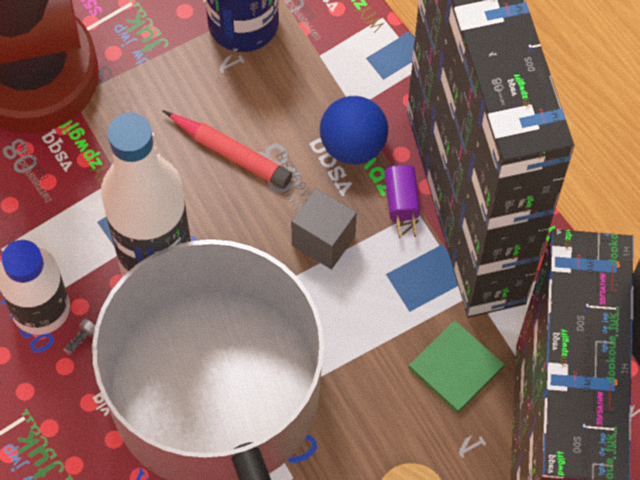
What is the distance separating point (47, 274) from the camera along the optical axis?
1319mm

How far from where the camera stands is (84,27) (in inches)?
57.45

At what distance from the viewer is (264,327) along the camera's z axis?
138.2cm

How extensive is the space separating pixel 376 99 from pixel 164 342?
279mm

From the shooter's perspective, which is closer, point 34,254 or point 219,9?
point 34,254

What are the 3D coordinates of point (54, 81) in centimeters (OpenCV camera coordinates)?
(-21.9, -13.1, 143.6)

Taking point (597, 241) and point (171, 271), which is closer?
point (597, 241)

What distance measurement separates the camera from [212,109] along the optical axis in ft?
4.81

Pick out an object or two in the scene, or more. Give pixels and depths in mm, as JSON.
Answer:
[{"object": "pot", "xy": [210, 361], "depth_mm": 1370}, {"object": "plug", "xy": [402, 195], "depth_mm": 1408}]

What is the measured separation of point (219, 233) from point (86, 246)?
0.11 m

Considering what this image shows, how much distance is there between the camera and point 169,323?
138.3cm

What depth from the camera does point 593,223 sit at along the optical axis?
6.845 feet

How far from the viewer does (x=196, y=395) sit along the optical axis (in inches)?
53.50

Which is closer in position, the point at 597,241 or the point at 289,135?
the point at 597,241

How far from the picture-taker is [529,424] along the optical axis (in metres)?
1.22

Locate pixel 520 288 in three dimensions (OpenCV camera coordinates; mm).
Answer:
(156, 38, 1357)

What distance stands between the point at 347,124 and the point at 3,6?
0.30m

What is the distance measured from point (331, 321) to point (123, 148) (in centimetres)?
27.5
